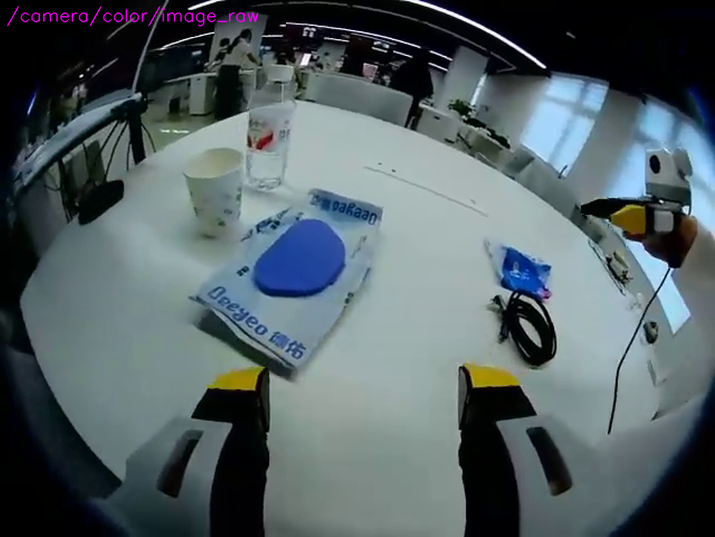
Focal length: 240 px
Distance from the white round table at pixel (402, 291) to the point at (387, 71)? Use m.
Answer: 3.396 meters
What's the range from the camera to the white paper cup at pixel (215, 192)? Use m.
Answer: 0.178 meters
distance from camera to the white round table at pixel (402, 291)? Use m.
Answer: 0.249 meters
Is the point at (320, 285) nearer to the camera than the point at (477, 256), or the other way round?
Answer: the point at (320, 285)
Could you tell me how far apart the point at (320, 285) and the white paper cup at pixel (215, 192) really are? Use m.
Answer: 0.133 meters
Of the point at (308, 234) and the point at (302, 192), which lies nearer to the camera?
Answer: the point at (308, 234)
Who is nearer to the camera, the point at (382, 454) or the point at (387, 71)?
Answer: the point at (382, 454)
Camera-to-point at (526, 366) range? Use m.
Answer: 0.220 meters
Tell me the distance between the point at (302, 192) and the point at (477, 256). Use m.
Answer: 0.283 meters
